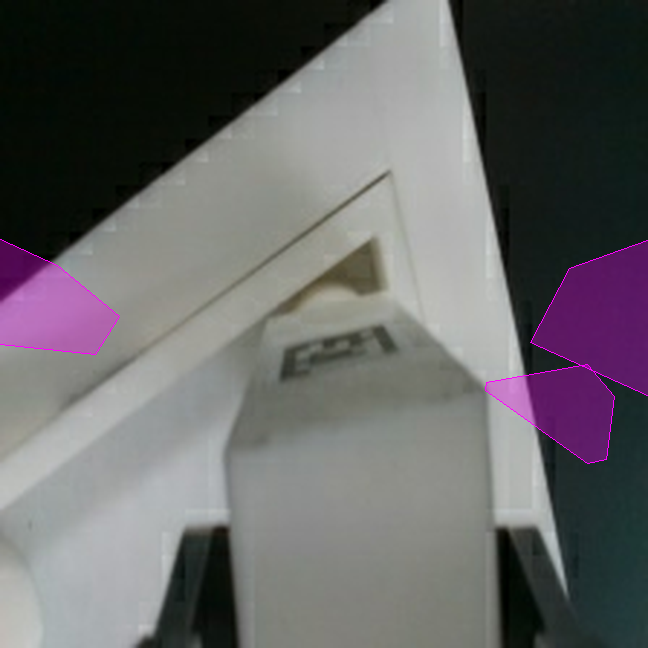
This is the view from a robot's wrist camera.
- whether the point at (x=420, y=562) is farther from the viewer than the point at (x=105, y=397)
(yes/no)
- No.
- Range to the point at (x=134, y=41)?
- 0.137m.
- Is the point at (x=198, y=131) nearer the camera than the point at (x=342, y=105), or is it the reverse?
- The point at (x=342, y=105).
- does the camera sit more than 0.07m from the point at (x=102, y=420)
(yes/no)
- Yes.
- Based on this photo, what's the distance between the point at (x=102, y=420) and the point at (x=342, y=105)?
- 0.078m.
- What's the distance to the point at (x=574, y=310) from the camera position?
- 0.141m.
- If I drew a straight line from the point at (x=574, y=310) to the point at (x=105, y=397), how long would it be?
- 0.136m.
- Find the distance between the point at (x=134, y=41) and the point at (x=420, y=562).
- 0.120m.
